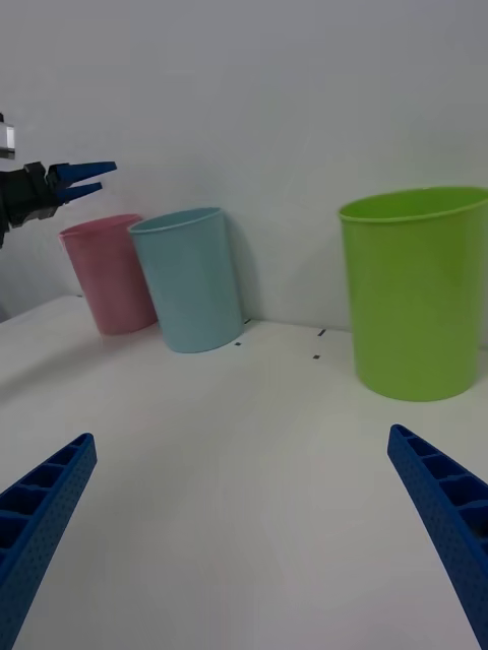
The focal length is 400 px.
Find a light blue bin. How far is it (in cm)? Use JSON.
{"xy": [194, 288], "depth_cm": 62.5}
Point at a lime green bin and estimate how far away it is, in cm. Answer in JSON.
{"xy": [417, 295], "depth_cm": 39.7}
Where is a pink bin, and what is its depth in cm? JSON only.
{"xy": [108, 274], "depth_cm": 74.0}
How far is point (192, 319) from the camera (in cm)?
64.9
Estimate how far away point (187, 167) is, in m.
0.67
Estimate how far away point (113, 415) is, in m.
0.56
